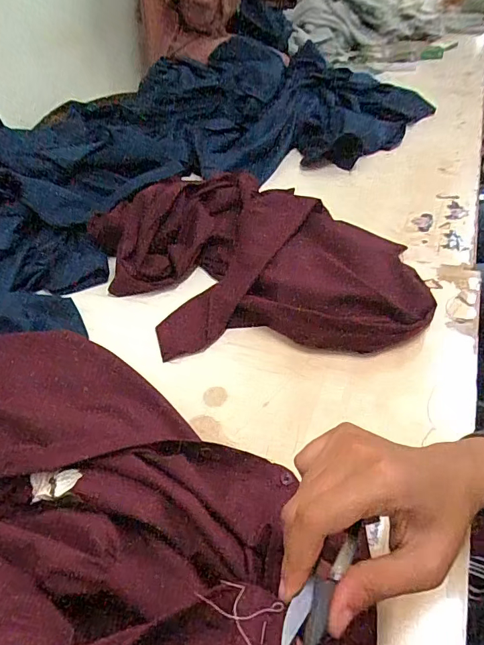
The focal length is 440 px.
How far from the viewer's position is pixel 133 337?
592 millimetres

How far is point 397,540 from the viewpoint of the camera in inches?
9.31

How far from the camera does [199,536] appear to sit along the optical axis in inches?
13.44

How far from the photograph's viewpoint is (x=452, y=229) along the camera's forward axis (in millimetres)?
730

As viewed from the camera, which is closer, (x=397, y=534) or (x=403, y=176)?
(x=397, y=534)

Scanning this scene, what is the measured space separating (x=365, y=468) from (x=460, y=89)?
138.3 cm

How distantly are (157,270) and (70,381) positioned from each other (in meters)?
0.266

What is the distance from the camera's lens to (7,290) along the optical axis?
665mm

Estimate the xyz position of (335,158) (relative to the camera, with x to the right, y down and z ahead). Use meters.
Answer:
(0.230, -0.403, 1.087)

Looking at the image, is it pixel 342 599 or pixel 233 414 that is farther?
pixel 233 414

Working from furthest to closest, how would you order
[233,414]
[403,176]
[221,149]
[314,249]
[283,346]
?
[221,149] → [403,176] → [314,249] → [283,346] → [233,414]

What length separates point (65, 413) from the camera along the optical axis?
0.409 metres

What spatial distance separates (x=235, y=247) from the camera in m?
0.696

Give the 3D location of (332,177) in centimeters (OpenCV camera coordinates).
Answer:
(18.3, -29.5, 89.8)

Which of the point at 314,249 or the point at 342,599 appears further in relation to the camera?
the point at 314,249

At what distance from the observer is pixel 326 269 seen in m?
0.574

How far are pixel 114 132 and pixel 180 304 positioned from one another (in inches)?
23.85

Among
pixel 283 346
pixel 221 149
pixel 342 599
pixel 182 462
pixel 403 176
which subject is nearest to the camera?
pixel 342 599

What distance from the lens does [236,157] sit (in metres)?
1.133

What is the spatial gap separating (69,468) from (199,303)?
30.1cm

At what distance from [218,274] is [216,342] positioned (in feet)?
0.510

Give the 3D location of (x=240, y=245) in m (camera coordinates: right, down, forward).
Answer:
(-0.003, -0.122, 0.695)

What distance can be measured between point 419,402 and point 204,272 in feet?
1.203
